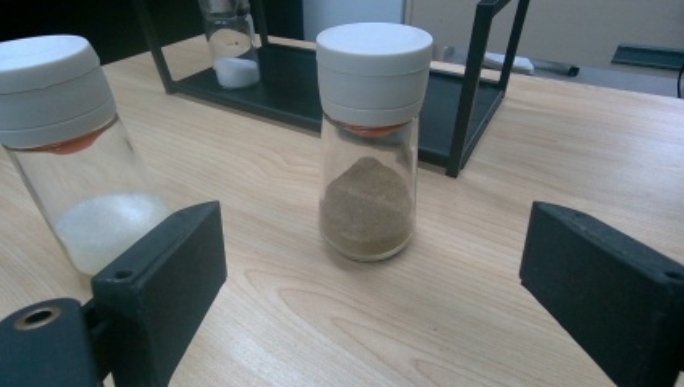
Q: From where this photo was taken, how far away is the brown-powder jar near (368, 145) (millimetres)? Number only.
A: 194
Q: From where this photo was taken, how far away is the white-grain jar near (70, 145) (millimetres)? Number only.
A: 178
Q: From where this photo was taken, how far away is the spot at pixel (584, 24) (millimetres)? Number only.
A: 1328
Q: From where this photo was taken, how far away is the spot at pixel (502, 273) (millimetres)? Number only.
A: 240
Q: From where this photo was taken, how far away is the spot at pixel (68, 89) (millimetres)? Number only.
A: 165
Q: From where this photo was taken, how far away is the spot at pixel (91, 260) (millimetres)? Number only.
A: 214
Q: Taking the spot at pixel (533, 339) as the reference, how far behind it is the spot at pixel (118, 94) in depth (millimetres)? Number only.
A: 292
